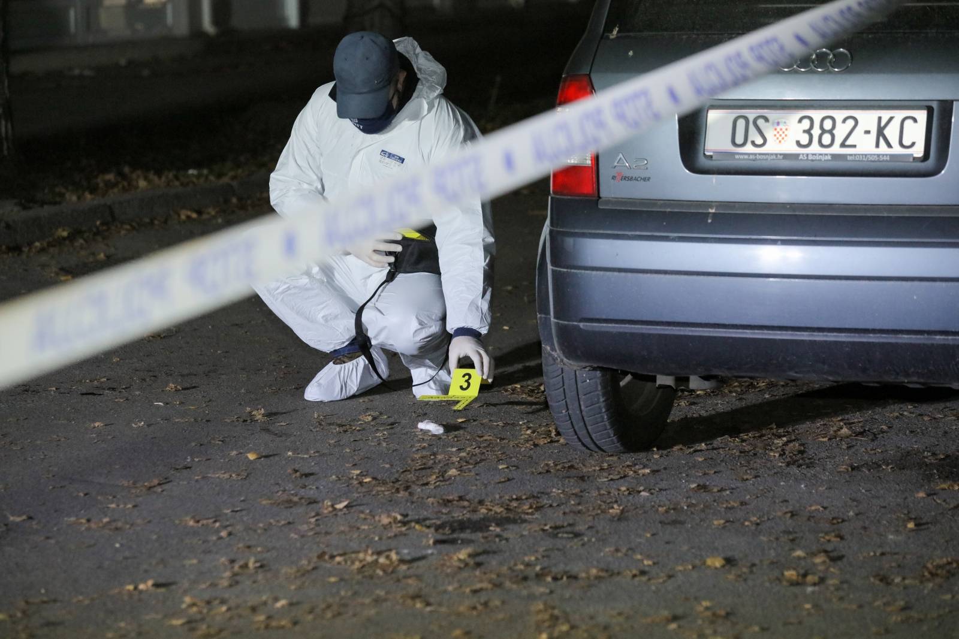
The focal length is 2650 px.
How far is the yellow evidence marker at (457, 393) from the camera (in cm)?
917.2
